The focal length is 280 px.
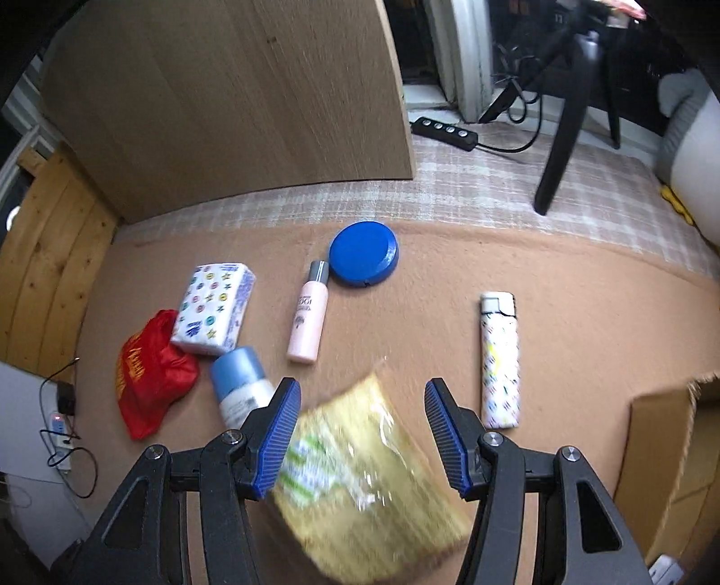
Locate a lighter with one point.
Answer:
(498,360)

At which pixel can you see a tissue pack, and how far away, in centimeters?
[214, 312], 18.9 centimeters

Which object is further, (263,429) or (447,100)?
(447,100)

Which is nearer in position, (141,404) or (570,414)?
(570,414)

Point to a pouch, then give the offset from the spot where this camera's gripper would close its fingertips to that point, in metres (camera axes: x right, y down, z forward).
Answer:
(146, 373), offset (-0.182, 0.016, 0.050)

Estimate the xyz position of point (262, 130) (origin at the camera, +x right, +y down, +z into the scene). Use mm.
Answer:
(-92, -168, 205)

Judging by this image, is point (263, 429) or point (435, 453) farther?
point (435, 453)

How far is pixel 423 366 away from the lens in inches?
6.58

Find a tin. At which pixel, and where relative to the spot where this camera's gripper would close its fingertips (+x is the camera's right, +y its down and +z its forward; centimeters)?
(363, 254), offset (0.1, -7.7, 6.3)

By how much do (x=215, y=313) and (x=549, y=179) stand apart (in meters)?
0.276

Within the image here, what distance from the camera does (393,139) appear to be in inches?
7.57

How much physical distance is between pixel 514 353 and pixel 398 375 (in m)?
0.073

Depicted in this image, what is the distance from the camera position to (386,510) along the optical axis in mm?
110

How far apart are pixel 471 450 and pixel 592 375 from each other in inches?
5.11

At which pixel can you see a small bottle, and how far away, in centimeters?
(308, 315), 18.1 centimeters

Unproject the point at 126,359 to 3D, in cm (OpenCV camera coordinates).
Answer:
(-21.9, 4.4, 18.8)

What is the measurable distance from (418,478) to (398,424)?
0.031 m

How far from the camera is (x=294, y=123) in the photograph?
0.195 metres

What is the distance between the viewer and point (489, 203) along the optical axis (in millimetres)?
195

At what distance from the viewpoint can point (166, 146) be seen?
22.7 centimetres

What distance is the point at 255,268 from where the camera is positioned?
235mm

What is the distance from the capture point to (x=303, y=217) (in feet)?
0.800

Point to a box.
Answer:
(665, 455)
